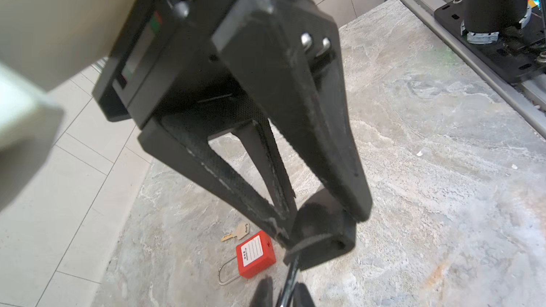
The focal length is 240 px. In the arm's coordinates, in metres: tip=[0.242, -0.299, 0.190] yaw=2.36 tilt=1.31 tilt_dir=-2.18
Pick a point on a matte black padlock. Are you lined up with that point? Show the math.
Matte black padlock: at (322, 236)
Spot straight below the gripper: (275, 290)
Offset right in the picture ≈ 0.025 m
Offset up in the picture ≈ 0.009 m
Picture right, in the arm's axes = (cos(yaw), sin(yaw)) = (cos(2.36), sin(2.36)) = (-0.710, 0.704)
Picture up, in the arm's axes = (-sin(yaw), cos(yaw)) = (-0.704, -0.710)
Move = offset right · picture right + offset up · picture up = 0.025 · (-0.710, 0.704) + 0.009 · (-0.704, -0.710) = (-0.024, 0.011) m
Goal = tip + move = (0.242, -0.299) + (-0.024, 0.011) = (0.218, -0.288) m
Length of the move = √((-0.024)² + 0.011²) = 0.026 m
Lined up (within 0.02 m)? 0.026 ≥ 0.02, so no
